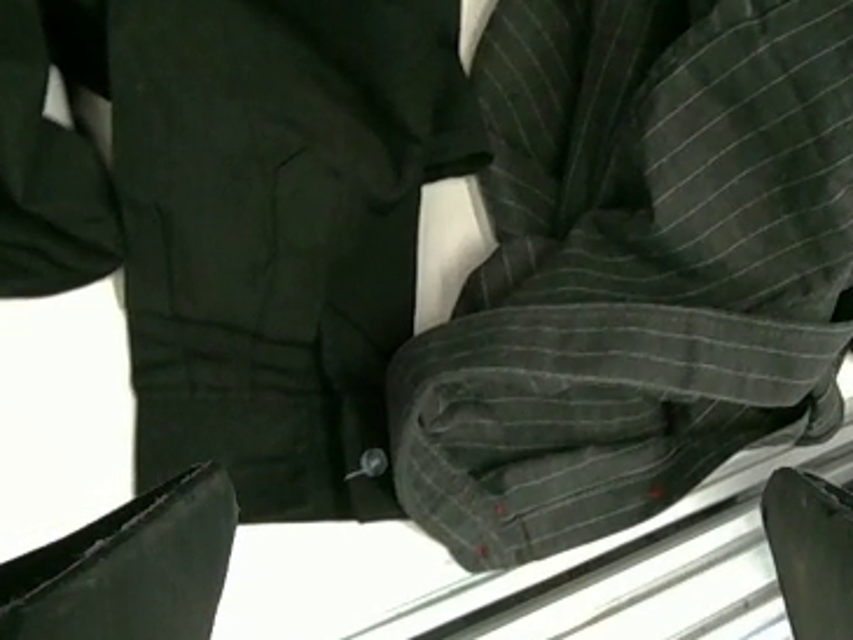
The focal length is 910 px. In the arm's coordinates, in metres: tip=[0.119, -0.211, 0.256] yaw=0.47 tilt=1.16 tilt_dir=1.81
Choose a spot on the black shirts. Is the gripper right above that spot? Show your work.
Black shirts: pixel (234, 164)
Going straight down, the gripper lands at: (221, 557)
Gap right in the image ≈ -0.017 m
Gap up in the image ≈ 0.146 m
Image right, in the arm's axes = (cos(yaw), sin(yaw)) = (cos(0.47), sin(0.47)) = (0.892, 0.453)
Image up, in the arm's axes = (-sin(yaw), cos(yaw)) = (-0.453, 0.892)
Move = gap right × image right + gap up × image up = -0.017 × (0.892, 0.453) + 0.146 × (-0.453, 0.892) = (-0.081, 0.123) m
Goal = tip + move = (0.119, -0.211) + (-0.081, 0.123) = (0.038, -0.088) m
Length of the move = √((-0.081)² + 0.123²) = 0.147 m
Lined up (within 0.02 m)? 0.147 ≥ 0.02, so no
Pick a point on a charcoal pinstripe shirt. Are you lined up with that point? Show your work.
Charcoal pinstripe shirt: pixel (702, 234)
Going straight down, the gripper lands at: (221, 557)
Gap right in the image ≈ 0.155 m
Gap up in the image ≈ 0.128 m
Image right, in the arm's axes = (cos(yaw), sin(yaw)) = (cos(0.47), sin(0.47)) = (0.892, 0.453)
Image up, in the arm's axes = (-sin(yaw), cos(yaw)) = (-0.453, 0.892)
Move = gap right × image right + gap up × image up = 0.155 × (0.892, 0.453) + 0.128 × (-0.453, 0.892) = (0.080, 0.184) m
Goal = tip + move = (0.119, -0.211) + (0.080, 0.184) = (0.199, -0.027) m
Length of the move = √(0.080² + 0.184²) = 0.201 m
Lined up (within 0.02 m)? 0.201 ≥ 0.02, so no
